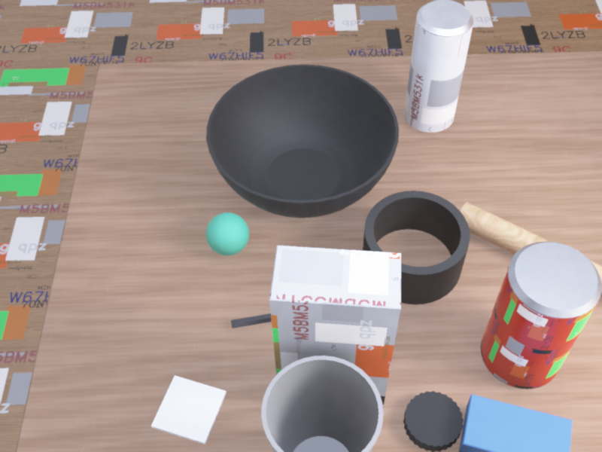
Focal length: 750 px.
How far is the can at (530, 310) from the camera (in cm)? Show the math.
Actual span ≈ 6.4 cm
Edges: (499, 292), (576, 337)
Span in pixels = √((576 − 499)² + (337 − 292)²) = 89 px
Distance from the camera = focal length × actual span / span in pixels = 750 × 6.4 / 89 = 53.9 cm
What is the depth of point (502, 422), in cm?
57.2
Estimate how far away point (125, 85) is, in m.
0.845
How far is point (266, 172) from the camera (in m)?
0.757
